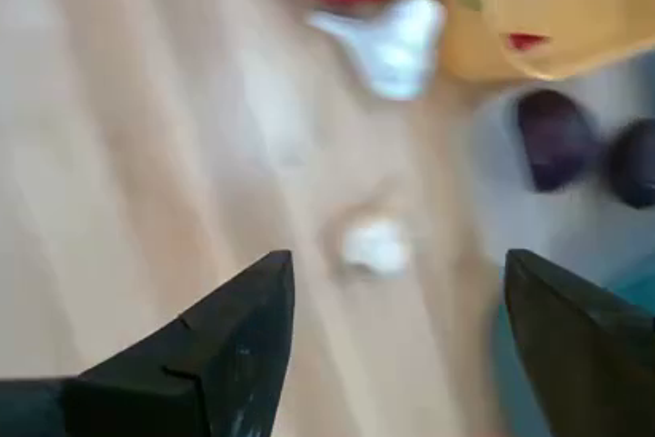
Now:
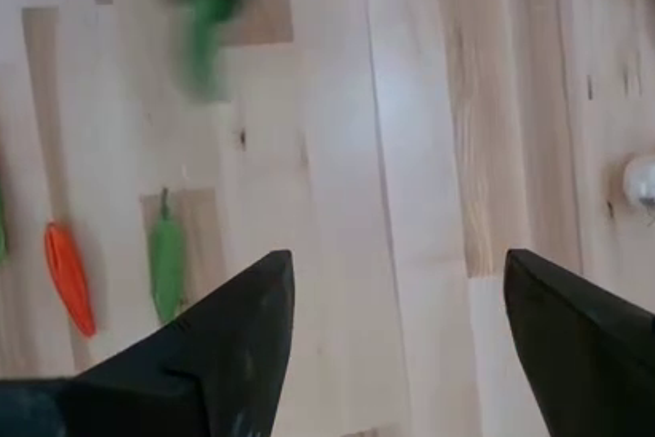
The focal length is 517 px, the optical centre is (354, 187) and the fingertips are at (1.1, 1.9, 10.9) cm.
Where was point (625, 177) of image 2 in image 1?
[342, 243]
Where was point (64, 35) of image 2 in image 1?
out of view
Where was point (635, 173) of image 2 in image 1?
[350, 237]
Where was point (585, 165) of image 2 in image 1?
[298, 236]
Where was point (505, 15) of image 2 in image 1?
[168, 97]
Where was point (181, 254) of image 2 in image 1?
out of view
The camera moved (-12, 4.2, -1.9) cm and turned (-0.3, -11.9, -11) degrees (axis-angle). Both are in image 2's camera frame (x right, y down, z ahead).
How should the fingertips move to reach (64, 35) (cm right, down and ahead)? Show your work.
In image 1: out of view, so can't triangulate
Estimated depth ≈ 25.7 cm
Right of the camera ≈ -14.6 cm
Down from the camera ≈ -7.7 cm
Offset = (right, down, depth) - fingertips = (-14.6, -7.7, 25.7) - (1.1, 1.9, 10.9) = (-15.7, -9.6, 14.8) cm
Would the fingertips close on that exact spot? no
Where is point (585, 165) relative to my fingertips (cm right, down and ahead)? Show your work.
In image 1: (298, 236)
Lens distortion: small
Corrected for the turn = (298, 236) rotated by (0.3, 11.9, 11) degrees = (397, 232)
Shift in x = 397 - 585 = -188 px
Pixels from centre = 397 - 354 = 43 px
Depth = (focal length * move right - pixels from centre * move ahead) / shift = (517 * (-12) - 43 * (-1.9)) / (-188) = (-6204 - (-81.7)) / (-188) = -6122.3 / (-188) = 32.6 cm
Right of the camera ≈ 14.7 cm
Down from the camera ≈ -1.5 cm
Offset = (right, down, depth) - fingertips = (14.7, -1.5, 32.6) - (1.1, 1.9, 10.9) = (13.6, -3.4, 21.7) cm
Would the fingertips close on that exact spot? no
